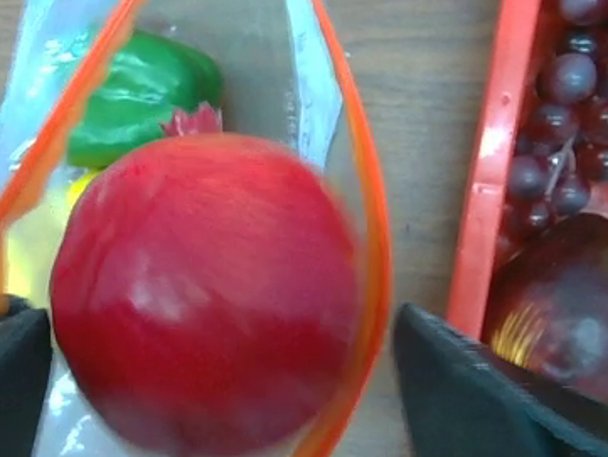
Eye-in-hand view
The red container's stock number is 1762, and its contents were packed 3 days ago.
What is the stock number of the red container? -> The red container's stock number is 1762.
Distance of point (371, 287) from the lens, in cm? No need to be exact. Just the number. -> 15
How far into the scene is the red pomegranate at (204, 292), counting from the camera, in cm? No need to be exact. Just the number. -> 13
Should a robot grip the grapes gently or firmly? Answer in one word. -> Gently
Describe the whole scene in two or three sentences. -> A gripper with orange, flexible fingers surrounds a round red fruit above a wood-look surface. Behind it are a shiny green item and something yellow on what looks like clear plastic. On the right, a red container holds dark grapes and a large, dark, glossy purple-brown item.
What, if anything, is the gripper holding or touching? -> The gripper is holding a large, round red fruit.
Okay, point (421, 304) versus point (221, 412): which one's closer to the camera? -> point (221, 412)
